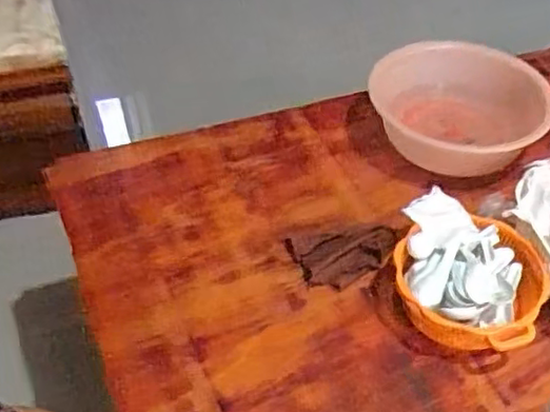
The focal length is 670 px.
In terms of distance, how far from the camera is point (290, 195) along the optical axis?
1.16m

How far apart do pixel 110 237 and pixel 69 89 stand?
0.65 meters

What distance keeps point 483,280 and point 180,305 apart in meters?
0.44

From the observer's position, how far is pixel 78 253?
1.09 m

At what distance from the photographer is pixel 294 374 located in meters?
0.90

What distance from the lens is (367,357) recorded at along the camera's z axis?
0.91m

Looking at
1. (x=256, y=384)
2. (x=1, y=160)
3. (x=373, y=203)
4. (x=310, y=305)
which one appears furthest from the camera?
(x=1, y=160)

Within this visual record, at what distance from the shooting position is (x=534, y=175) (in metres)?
1.00

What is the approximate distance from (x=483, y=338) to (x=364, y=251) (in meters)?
0.25

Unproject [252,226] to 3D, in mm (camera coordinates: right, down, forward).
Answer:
(-35, 34, 1100)

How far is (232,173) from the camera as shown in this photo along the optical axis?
1.20 metres

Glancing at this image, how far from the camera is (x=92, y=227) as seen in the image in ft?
3.68

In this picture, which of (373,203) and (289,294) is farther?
(373,203)

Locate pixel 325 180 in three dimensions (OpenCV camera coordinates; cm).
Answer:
(8.9, -4.3, 118.4)

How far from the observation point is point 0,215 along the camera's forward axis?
71.43 inches

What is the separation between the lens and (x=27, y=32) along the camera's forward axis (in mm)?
1604

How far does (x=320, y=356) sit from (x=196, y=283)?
0.735ft

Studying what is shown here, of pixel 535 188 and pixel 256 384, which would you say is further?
pixel 535 188

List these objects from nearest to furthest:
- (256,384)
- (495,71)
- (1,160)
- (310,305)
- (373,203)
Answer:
(256,384)
(310,305)
(373,203)
(495,71)
(1,160)

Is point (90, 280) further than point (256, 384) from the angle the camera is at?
Yes

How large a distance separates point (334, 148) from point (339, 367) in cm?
47.9

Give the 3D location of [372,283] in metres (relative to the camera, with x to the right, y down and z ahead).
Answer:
(0.147, 0.118, 0.994)

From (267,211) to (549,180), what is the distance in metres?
0.45
